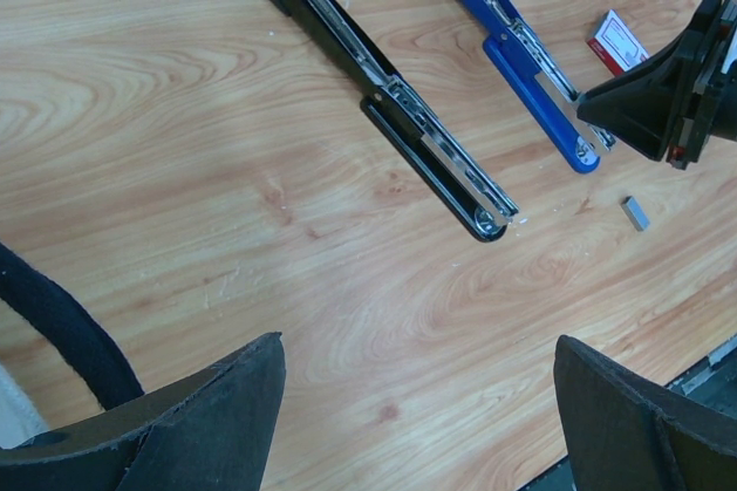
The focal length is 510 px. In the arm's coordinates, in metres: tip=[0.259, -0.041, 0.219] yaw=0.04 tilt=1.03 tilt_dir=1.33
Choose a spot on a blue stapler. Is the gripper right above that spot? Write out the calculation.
Blue stapler: pixel (521, 59)
Going straight down, the gripper lands at: (283, 333)
Offset right in the picture ≈ 0.182 m
Offset up in the picture ≈ 0.229 m
Picture right, in the arm's axes = (cos(yaw), sin(yaw)) = (cos(0.04), sin(0.04)) = (0.999, 0.040)
Picture up, in the arm's axes = (-sin(yaw), cos(yaw)) = (-0.040, 0.999)
Move = offset right · picture right + offset up · picture up = 0.182 · (0.999, 0.040) + 0.229 · (-0.040, 0.999) = (0.173, 0.236) m
Goal = tip + move = (0.259, -0.041) + (0.173, 0.236) = (0.432, 0.195) m
Length of the move = √(0.173² + 0.236²) = 0.293 m
Lined up (within 0.02 m)? 0.293 ≥ 0.02, so no
